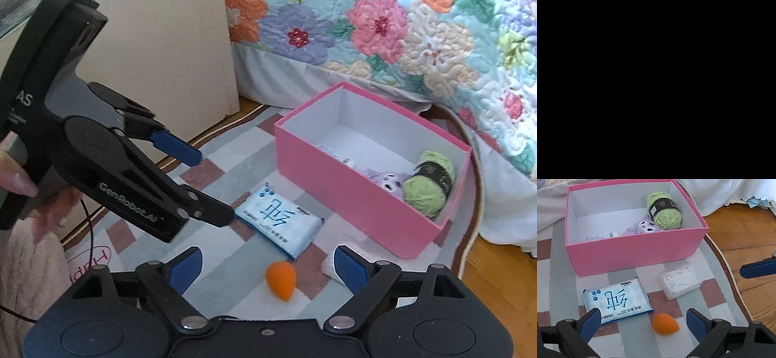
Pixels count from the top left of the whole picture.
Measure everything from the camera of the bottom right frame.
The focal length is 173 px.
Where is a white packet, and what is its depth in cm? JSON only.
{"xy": [680, 284], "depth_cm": 35.2}
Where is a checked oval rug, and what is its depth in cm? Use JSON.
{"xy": [543, 285], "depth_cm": 33.8}
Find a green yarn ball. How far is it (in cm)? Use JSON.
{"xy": [665, 211], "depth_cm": 40.3}
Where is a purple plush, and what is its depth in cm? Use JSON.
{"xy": [644, 227], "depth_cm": 40.5}
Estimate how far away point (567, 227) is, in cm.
31.2
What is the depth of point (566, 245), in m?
0.269
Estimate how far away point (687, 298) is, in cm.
36.3
